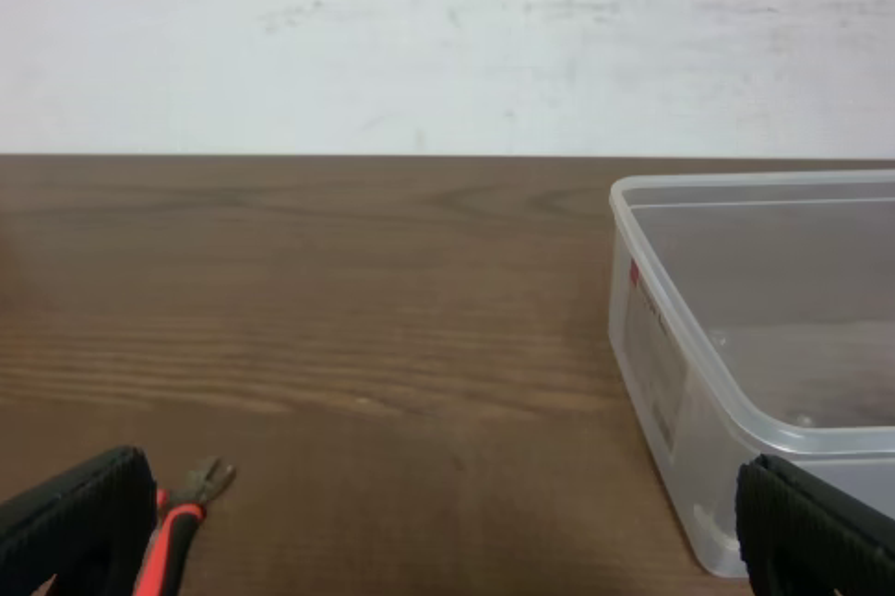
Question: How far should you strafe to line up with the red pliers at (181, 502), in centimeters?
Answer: 12.0 cm left.

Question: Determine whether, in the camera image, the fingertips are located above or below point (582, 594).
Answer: In the camera image, the fingertips are above point (582, 594).

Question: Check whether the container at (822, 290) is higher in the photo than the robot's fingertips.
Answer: Yes.

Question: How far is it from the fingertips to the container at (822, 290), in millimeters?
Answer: 358 mm, roughly.

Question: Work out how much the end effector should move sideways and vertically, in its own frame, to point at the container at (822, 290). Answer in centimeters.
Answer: The gripper should go 23.1 cm right and 9.9 cm down.

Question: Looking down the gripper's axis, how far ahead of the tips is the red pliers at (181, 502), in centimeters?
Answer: I'd say 12.5 cm.

